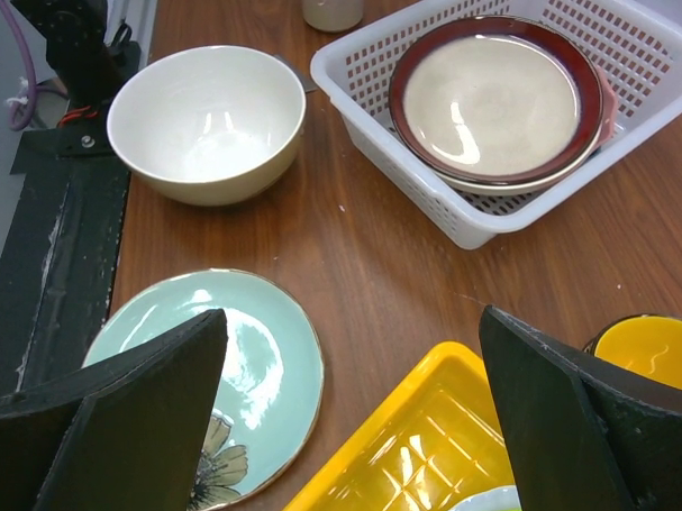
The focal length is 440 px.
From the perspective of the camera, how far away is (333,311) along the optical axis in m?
0.41

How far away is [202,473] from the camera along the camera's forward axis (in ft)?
1.07

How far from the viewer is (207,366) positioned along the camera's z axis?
0.13m

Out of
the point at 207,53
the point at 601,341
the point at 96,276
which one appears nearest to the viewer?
the point at 601,341

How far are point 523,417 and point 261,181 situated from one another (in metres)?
0.34

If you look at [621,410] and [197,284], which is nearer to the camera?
[621,410]

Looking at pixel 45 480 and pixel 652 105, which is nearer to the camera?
pixel 45 480

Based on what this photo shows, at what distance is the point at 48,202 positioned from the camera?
1.541 feet

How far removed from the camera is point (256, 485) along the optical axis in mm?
313

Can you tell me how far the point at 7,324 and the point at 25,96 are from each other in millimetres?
312

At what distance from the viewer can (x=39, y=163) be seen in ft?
1.63

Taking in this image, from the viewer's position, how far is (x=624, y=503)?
0.224ft

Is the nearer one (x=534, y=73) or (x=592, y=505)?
(x=592, y=505)

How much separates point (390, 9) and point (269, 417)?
58.7 centimetres

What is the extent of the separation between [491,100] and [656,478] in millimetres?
426

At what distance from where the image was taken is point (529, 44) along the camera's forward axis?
1.486ft

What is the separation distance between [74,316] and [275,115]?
272 mm

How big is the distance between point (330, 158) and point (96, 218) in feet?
0.83

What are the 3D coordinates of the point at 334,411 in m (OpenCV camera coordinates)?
(-0.005, 0.128, 0.361)

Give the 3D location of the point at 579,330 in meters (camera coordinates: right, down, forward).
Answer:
(0.217, 0.068, 0.391)

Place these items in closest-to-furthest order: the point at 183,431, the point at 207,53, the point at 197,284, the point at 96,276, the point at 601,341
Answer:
the point at 183,431 → the point at 601,341 → the point at 197,284 → the point at 96,276 → the point at 207,53

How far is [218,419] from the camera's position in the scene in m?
0.35

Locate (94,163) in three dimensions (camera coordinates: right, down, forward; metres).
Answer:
(-0.272, -0.102, 0.497)
